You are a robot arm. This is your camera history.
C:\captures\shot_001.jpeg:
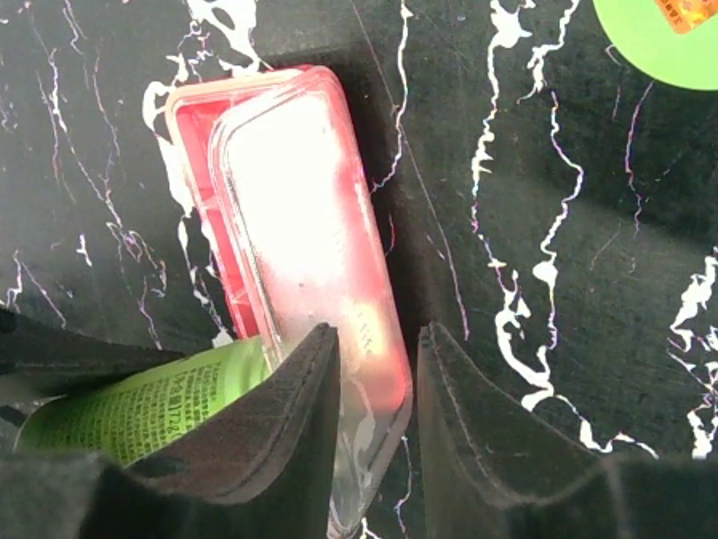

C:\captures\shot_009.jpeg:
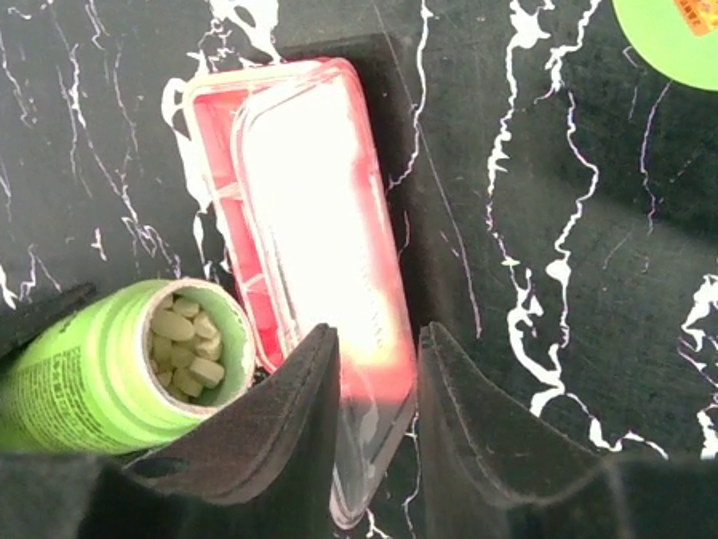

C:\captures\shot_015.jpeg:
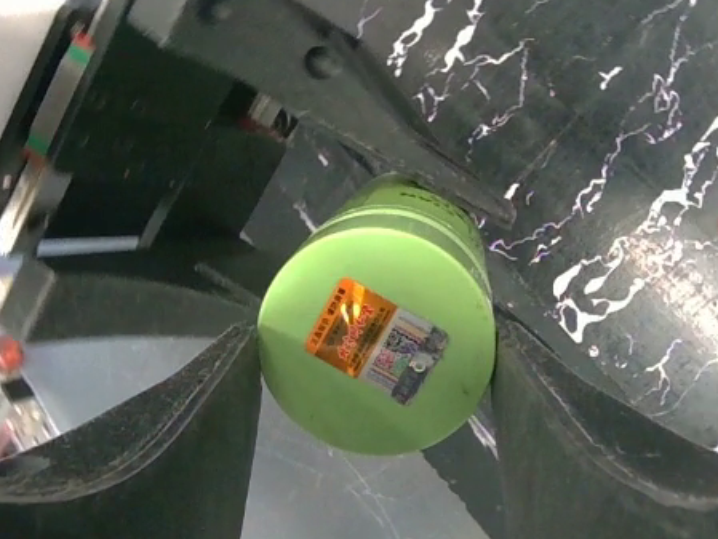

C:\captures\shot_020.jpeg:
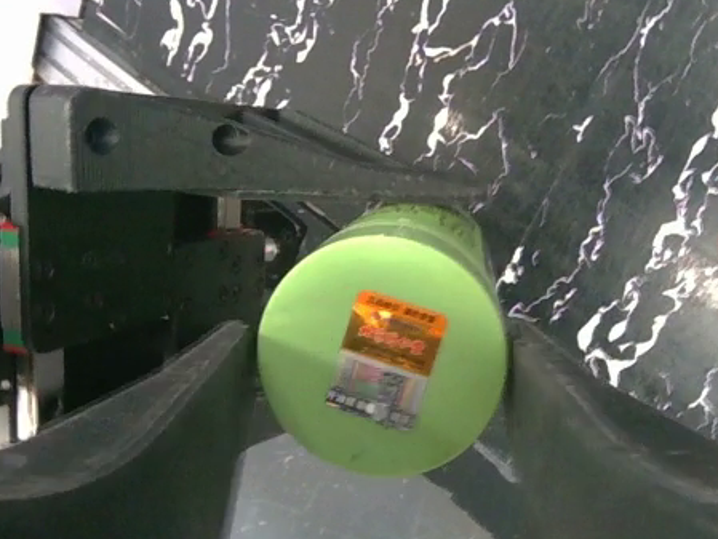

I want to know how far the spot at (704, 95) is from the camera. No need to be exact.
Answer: 38 cm
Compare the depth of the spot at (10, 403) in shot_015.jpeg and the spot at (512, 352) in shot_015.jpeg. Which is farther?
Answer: The spot at (10, 403) in shot_015.jpeg
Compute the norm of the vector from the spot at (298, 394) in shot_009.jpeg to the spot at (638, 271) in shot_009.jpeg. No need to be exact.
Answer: 12 cm
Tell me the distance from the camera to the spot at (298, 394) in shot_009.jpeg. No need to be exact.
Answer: 11 cm
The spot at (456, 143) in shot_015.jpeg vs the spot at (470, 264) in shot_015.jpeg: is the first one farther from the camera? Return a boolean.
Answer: True
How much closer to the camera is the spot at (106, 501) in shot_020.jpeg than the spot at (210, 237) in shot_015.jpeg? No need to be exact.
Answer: 15 cm
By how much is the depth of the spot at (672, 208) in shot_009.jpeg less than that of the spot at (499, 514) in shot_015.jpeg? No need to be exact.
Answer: 31 cm
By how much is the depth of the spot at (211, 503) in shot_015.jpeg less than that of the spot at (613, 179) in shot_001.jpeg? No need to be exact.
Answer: 7 cm
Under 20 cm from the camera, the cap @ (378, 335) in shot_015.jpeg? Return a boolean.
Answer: True
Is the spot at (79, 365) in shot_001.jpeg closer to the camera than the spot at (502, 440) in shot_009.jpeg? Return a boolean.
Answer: False
